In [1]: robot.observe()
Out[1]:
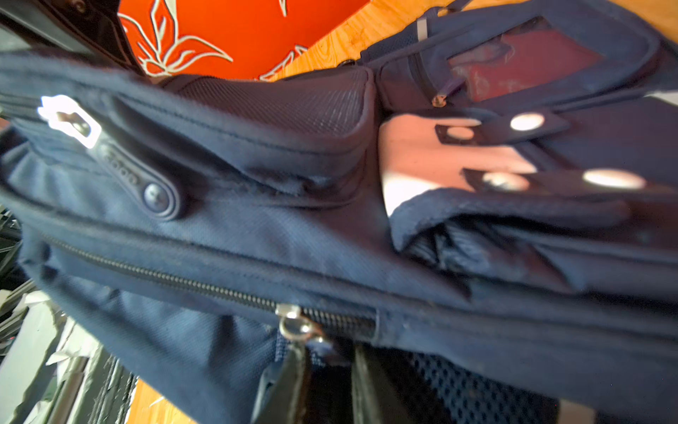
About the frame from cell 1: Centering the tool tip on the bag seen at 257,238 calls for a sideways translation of 22 mm left.
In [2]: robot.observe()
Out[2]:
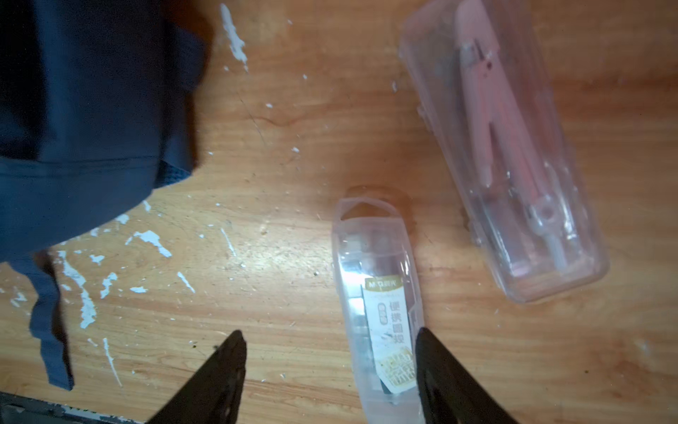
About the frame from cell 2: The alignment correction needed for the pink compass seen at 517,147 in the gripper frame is 88 mm right and 60 mm up.
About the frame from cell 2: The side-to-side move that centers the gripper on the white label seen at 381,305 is 30 mm right.
